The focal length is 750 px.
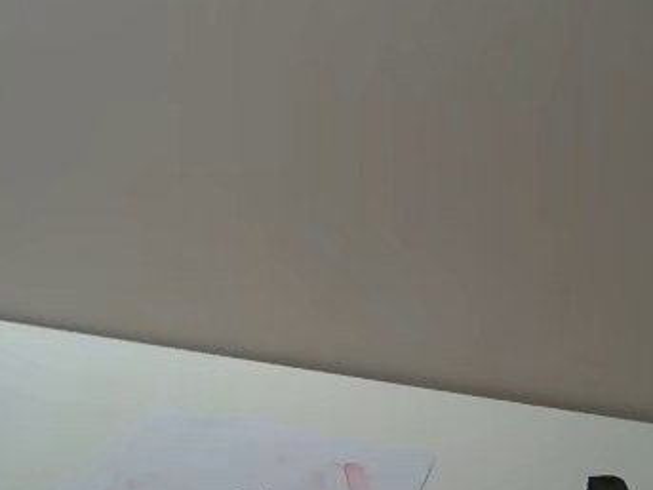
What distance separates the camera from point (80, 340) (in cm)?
64.3

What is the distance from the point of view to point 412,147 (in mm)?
500

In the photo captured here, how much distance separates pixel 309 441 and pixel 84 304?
26.5 cm

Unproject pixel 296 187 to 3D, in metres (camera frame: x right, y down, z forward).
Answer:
(-0.020, -0.040, 0.544)

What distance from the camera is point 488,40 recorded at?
0.459 meters

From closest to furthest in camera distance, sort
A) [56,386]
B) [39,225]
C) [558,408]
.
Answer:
[558,408]
[56,386]
[39,225]

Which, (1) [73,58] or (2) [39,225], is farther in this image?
(2) [39,225]

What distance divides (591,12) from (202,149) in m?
0.283

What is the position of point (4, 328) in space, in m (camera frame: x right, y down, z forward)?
(-0.271, 0.073, 0.664)

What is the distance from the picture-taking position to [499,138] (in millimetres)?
474

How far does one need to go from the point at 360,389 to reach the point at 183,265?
0.566 feet

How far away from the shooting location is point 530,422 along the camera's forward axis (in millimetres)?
492

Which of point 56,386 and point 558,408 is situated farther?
point 56,386

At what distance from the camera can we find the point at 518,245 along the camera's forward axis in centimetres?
49.1

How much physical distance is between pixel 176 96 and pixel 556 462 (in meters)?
0.363

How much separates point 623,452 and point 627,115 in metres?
0.211

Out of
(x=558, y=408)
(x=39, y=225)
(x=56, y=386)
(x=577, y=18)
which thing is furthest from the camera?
(x=39, y=225)

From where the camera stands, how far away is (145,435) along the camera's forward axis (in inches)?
19.91

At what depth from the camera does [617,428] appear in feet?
1.565

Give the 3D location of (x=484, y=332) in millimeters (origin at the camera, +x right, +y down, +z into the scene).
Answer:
(112, 62, 520)

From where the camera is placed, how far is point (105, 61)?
1.876 ft

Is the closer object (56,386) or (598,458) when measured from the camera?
(598,458)
